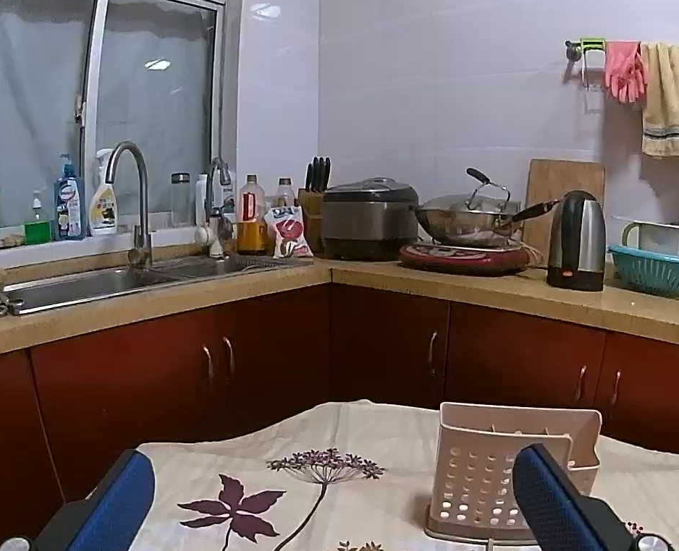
Operator: whether point (257,210) is farther from the viewer than point (538,387)
(yes/no)
Robot: Yes
Operator: Estimate depth: point (340,340). A rough figure will do.
Robot: 121 centimeters
Operator: Distance of point (478,147) from camera < 110 centimeters? (yes/no)
Robot: No
Operator: What's the distance from my viewpoint to point (457,212)? A rough figure will do.
Robot: 115 centimeters
Operator: Distance, point (478,147) to point (451,246)? A rough figure will do.
Robot: 52 centimeters
